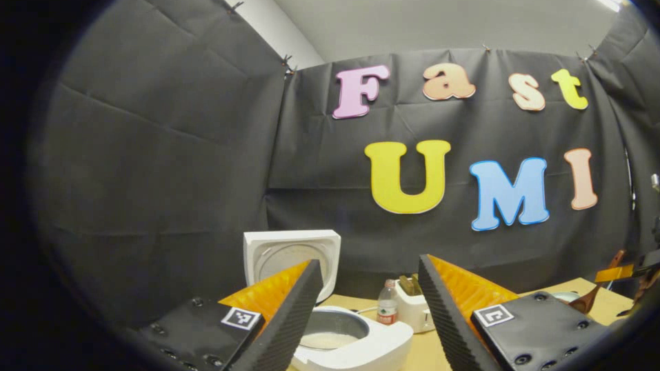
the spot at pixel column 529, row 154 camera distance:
61 cm
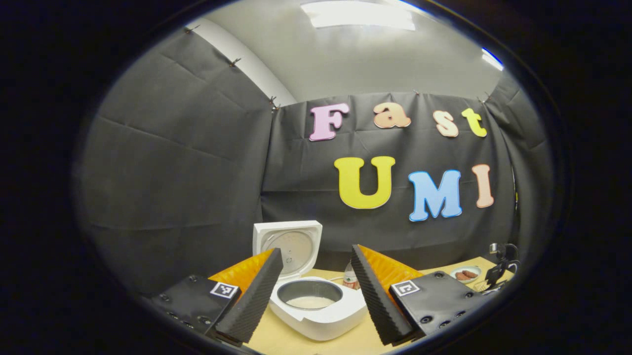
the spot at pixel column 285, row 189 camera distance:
103 cm
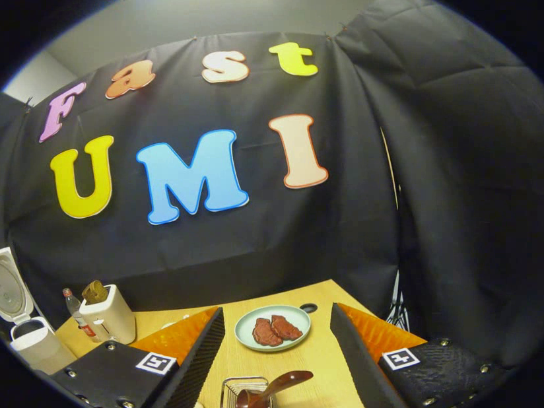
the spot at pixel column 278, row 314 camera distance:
50 cm
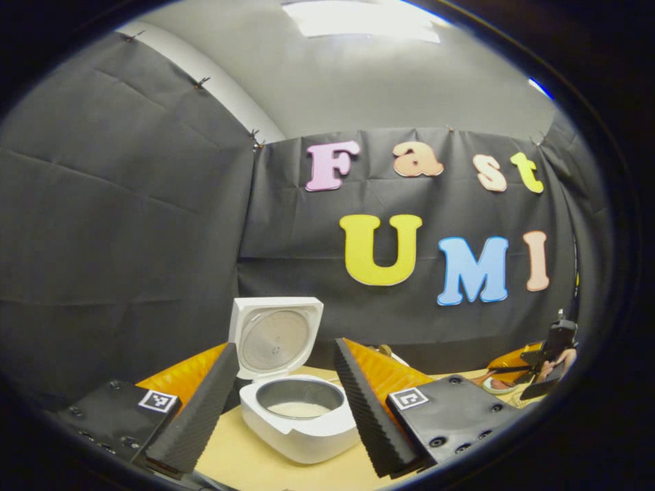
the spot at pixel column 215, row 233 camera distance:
94 cm
